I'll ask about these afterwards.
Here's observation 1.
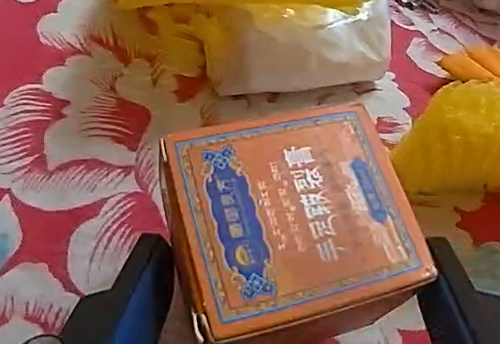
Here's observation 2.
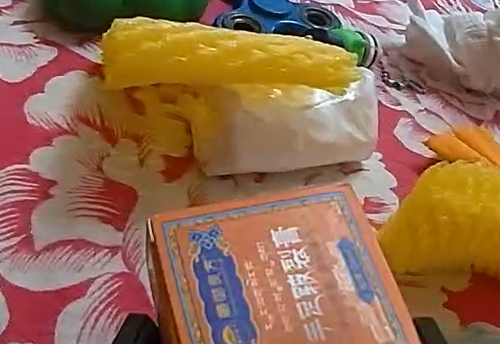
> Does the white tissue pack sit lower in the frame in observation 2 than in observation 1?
Yes
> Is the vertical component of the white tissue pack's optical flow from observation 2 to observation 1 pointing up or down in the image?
Up
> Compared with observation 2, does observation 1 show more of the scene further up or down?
Down
